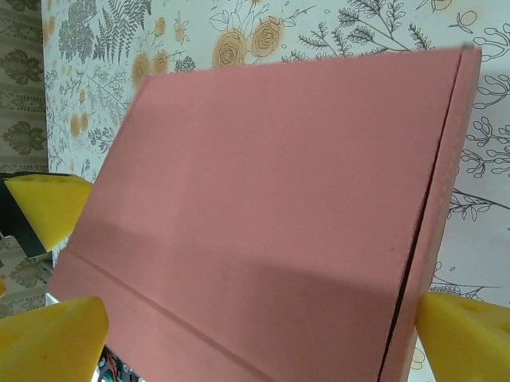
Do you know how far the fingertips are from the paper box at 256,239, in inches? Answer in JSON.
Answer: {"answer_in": 1.4}
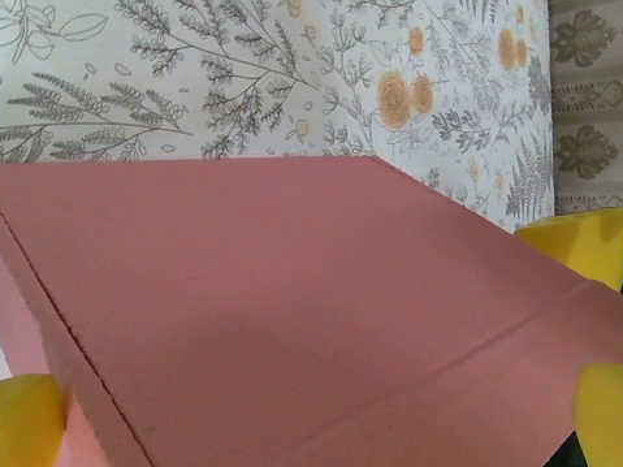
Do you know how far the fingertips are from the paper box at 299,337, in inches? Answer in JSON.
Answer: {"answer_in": 1.0}
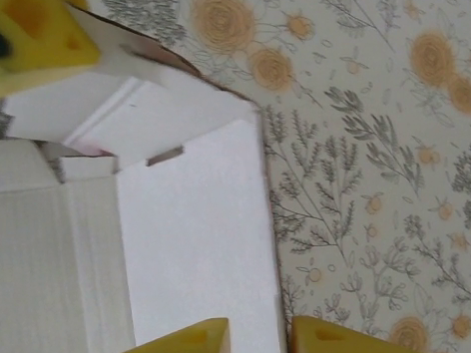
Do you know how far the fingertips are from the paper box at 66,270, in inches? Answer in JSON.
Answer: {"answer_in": 5.8}
